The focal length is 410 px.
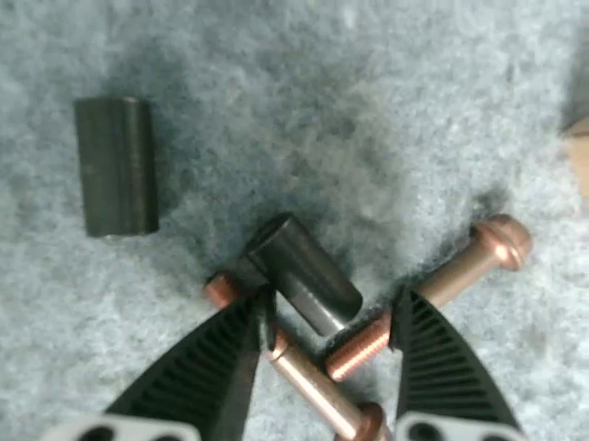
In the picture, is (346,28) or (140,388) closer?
(140,388)

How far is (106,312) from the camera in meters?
0.117

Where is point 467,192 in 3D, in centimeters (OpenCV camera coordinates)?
(5.4, -1.0, 14.0)

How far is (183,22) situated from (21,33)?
4.1 cm

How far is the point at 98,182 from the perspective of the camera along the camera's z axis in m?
0.102

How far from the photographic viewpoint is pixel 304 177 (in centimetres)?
12.7

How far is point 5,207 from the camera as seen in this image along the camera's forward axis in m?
0.109

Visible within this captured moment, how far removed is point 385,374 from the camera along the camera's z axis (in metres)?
0.143

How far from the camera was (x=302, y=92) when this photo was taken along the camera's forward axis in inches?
4.82

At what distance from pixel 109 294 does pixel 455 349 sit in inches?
3.62

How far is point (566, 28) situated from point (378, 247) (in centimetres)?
9.9

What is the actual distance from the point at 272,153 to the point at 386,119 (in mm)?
37

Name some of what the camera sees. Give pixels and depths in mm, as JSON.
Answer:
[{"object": "short dark metal sleeve", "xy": [304, 273], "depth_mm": 118}]

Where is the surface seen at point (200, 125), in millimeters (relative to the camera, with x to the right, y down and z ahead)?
(-30, -27, 117)

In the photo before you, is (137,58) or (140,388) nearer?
(140,388)

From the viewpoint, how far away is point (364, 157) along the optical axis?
13.0 cm

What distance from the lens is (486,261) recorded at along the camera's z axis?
0.137 m

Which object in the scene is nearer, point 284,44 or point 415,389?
point 415,389
